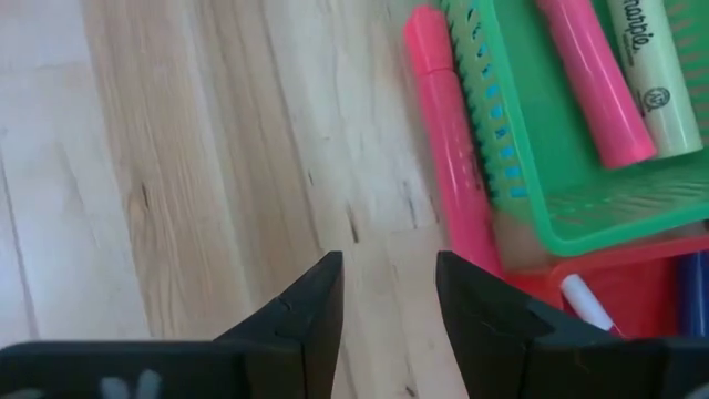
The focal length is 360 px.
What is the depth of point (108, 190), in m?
0.15
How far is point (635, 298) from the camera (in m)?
0.16
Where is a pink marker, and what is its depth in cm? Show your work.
Location: (450, 166)
Edge pixels: (431, 149), (471, 139)
Size in pixels = sqrt((471 - 431)^2 + (149 - 139)^2) = 41 px
True size: about 1.6 cm
Depth = focal length * true size / size in pixels = 360 * 1.6 / 41 = 14.0 cm
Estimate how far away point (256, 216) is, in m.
0.15
